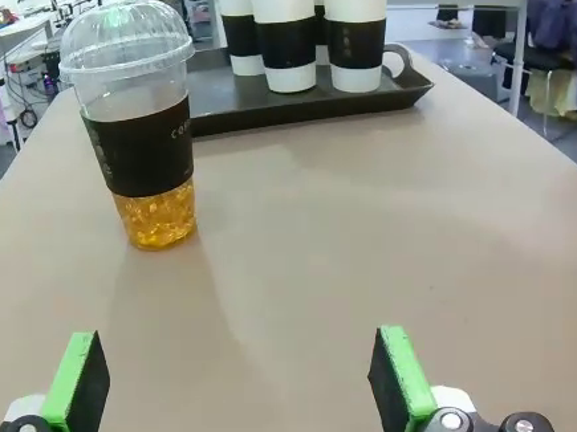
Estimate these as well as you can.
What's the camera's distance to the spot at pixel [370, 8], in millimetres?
Roughly 518 mm from the viewpoint.
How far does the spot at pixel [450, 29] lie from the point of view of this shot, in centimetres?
About 455.1 cm from the camera.
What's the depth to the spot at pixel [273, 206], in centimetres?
Roughly 39.6 cm.
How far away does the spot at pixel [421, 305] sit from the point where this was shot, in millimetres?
290 mm or so.
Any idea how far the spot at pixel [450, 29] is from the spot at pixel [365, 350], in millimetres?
Best guess: 5006 mm.
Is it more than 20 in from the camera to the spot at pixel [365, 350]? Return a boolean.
false
